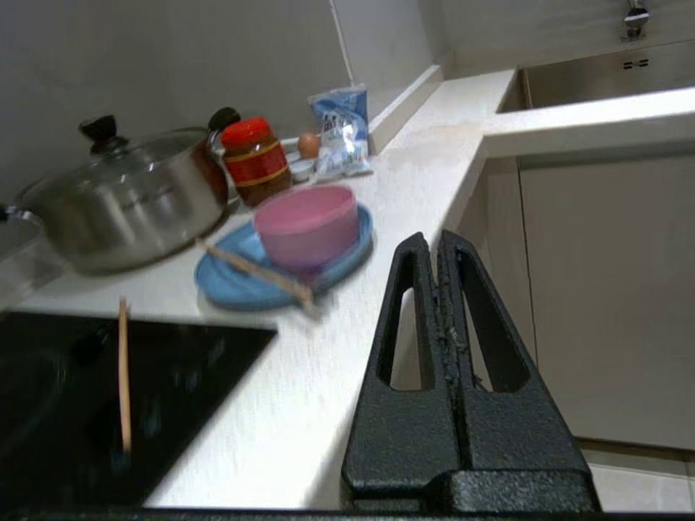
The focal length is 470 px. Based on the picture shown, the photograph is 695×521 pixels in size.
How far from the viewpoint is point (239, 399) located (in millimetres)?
355

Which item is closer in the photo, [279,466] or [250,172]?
[279,466]

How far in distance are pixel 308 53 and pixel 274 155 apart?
0.598 feet

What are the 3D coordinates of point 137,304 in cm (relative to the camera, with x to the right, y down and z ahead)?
(-23.1, 4.9, 54.0)

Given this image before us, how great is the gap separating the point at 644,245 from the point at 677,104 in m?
0.234

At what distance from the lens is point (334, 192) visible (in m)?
0.527

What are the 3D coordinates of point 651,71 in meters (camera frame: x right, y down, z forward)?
(0.680, -0.423, 1.005)

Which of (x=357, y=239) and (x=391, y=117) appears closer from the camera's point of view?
(x=357, y=239)

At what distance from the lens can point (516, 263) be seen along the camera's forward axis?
0.862 metres

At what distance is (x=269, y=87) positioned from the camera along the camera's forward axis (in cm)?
80.6

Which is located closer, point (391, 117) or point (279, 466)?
point (279, 466)

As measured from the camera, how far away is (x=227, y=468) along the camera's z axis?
0.302 m

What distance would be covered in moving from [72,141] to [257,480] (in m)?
0.666

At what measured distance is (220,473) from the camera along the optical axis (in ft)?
0.986

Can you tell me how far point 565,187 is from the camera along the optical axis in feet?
2.442

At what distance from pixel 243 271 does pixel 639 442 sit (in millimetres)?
1033

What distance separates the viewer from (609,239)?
30.17 inches
